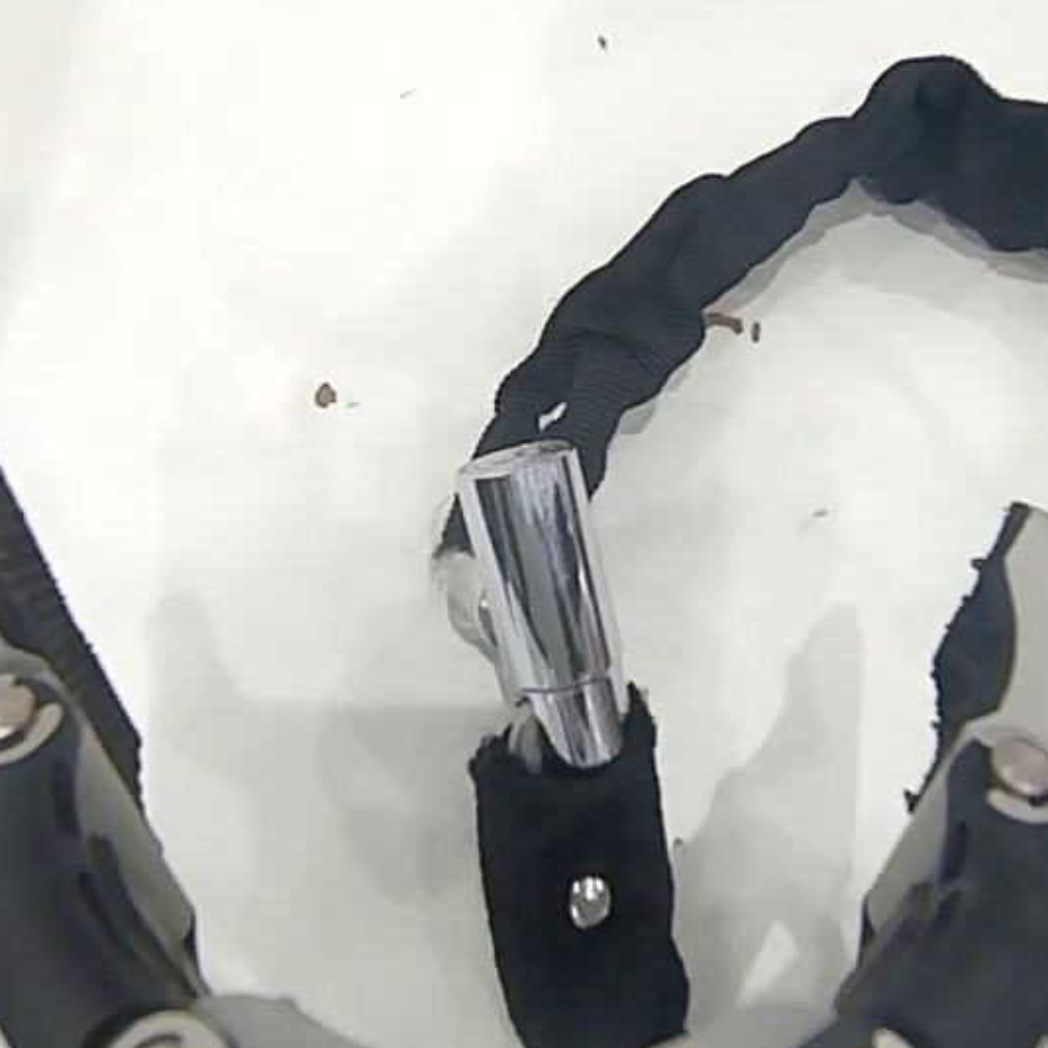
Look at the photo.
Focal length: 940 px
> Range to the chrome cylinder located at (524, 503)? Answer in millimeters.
137 mm
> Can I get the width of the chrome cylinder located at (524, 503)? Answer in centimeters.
1.9 cm
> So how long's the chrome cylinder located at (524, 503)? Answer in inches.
1.9 in
